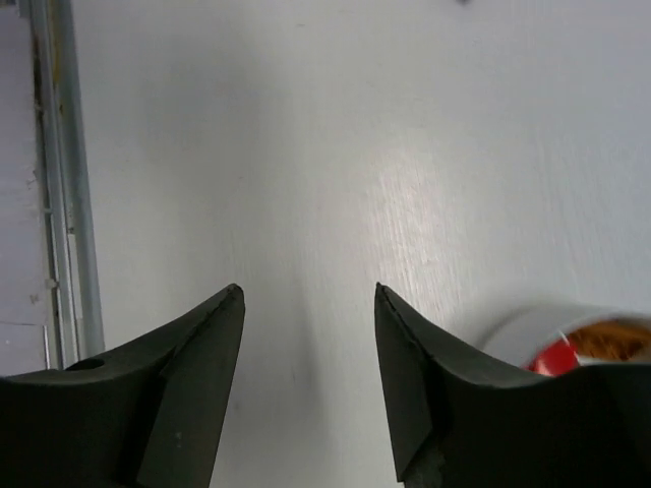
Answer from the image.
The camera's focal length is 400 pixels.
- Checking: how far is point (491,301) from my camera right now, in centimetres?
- 32.5 centimetres
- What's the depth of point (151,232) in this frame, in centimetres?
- 34.1 centimetres
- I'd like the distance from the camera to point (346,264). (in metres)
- 0.332 metres
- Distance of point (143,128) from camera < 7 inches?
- No
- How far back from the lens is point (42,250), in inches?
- 13.4 inches
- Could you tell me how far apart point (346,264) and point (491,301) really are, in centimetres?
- 12.3 centimetres
